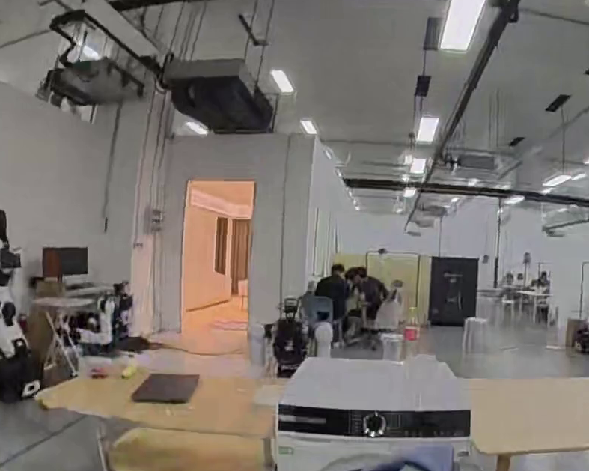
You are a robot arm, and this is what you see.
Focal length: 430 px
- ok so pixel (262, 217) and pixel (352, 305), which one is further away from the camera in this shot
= pixel (262, 217)
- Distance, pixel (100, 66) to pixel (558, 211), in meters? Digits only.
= 7.52
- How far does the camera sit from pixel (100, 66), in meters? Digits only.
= 4.91
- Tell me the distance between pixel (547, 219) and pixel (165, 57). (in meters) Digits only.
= 6.86
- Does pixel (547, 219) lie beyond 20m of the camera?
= no
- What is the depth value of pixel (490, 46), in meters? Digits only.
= 3.85
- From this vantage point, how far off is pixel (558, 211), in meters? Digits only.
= 6.53
